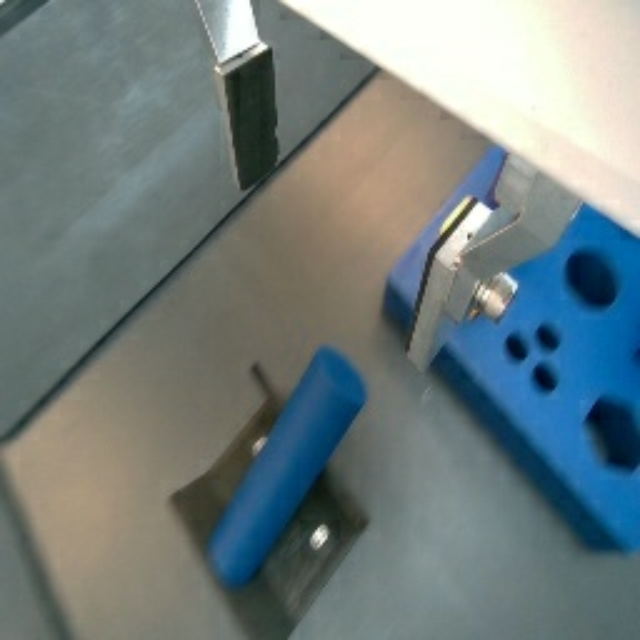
Checking: how far is pixel [588, 376] from my camera right now, in centimeters?
Answer:
30.0cm.
Checking: how far is pixel [591, 413] from my camera right now, in centimeters?
Answer:
32.3cm.
Checking: how far is pixel [176, 196] from my camera right now, in centimeters?
Answer:
40.0cm.
Checking: how far is pixel [246, 266] from my camera right now, in centimeters?
Answer:
41.0cm.
Checking: how far is pixel [586, 118] from my camera right now, in centimeters?
Answer:
6.8cm.
Checking: how far is pixel [93, 171] from my camera right now, in centimeters?
Answer:
36.8cm.
distance from camera to pixel [396, 388], in centimeters?
Answer:
36.0cm.
How far is pixel [591, 413] away from pixel [93, 171], in centimeters?
Answer:
47.3cm.
